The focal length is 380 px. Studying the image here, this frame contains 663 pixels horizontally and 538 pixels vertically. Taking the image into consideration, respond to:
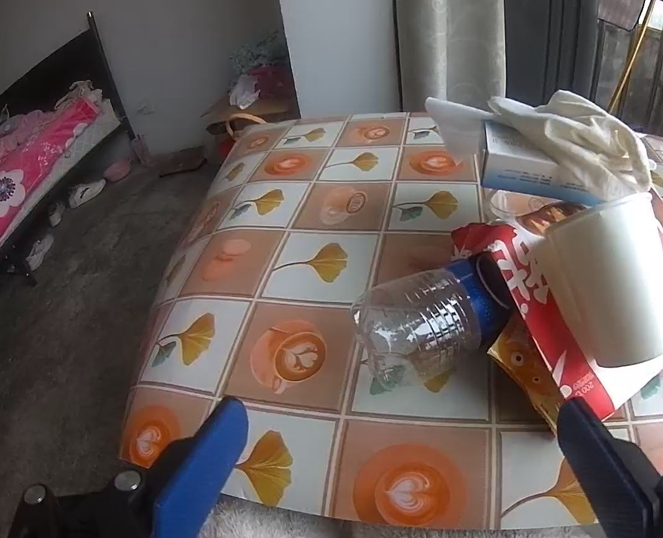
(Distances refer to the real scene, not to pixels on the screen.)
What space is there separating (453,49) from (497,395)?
0.838 meters

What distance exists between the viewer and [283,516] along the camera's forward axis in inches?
8.60

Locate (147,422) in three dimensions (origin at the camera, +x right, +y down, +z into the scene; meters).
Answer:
(-0.149, 0.114, 0.258)

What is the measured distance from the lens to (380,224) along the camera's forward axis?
373 millimetres

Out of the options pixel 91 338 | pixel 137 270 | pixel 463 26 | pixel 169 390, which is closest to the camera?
pixel 169 390

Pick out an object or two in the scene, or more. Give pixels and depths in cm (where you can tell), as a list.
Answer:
- clear plastic bottle [429,315]
- table [298,203]: 42.3 cm

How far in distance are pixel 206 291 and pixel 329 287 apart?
0.118 metres

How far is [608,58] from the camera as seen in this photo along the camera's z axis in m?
1.067

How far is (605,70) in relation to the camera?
1108 mm

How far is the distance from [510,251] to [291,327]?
174mm

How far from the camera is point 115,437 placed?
2.603 ft

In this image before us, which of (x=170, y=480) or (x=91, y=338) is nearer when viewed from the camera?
(x=170, y=480)

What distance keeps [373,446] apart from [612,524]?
0.568ft

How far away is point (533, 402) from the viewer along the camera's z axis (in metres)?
0.184

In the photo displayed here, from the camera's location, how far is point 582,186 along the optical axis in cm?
21.3

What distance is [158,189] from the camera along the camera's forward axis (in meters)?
1.625

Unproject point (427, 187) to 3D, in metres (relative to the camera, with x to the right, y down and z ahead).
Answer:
(0.104, -0.091, 0.407)

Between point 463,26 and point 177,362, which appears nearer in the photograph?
point 177,362
